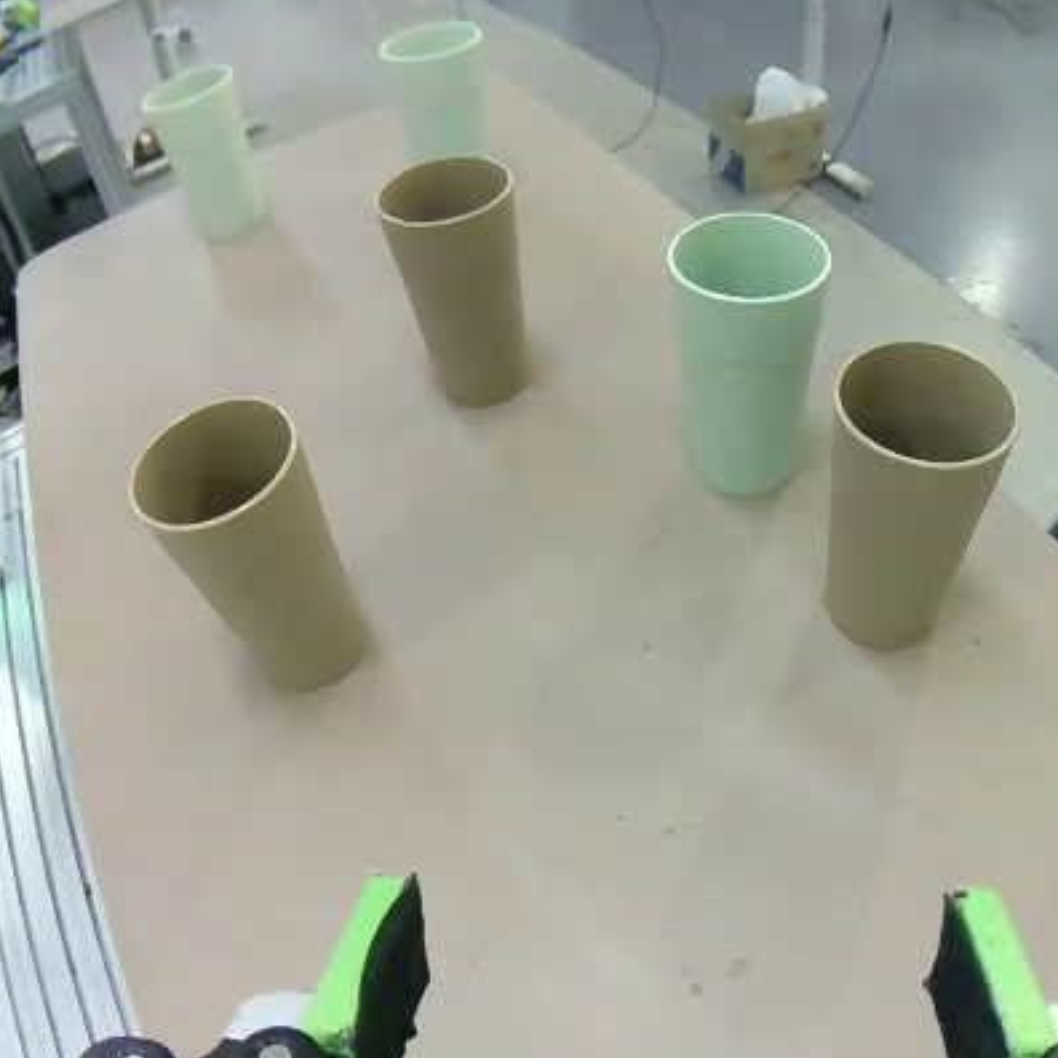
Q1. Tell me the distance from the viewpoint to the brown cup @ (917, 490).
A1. 40 cm

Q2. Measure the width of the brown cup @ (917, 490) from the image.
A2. 8 cm

